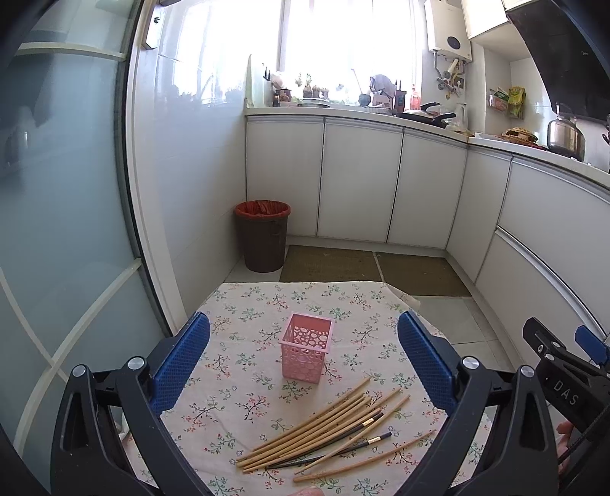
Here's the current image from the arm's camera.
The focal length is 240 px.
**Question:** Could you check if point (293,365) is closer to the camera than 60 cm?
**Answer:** Yes.

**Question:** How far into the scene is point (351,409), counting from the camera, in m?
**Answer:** About 0.315 m.

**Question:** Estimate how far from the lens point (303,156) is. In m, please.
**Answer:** About 1.119 m.

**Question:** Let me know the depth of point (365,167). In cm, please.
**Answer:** About 111.4 cm.

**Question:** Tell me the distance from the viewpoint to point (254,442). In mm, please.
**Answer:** About 259 mm.

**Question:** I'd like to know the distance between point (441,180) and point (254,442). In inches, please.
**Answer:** About 52.8 in.

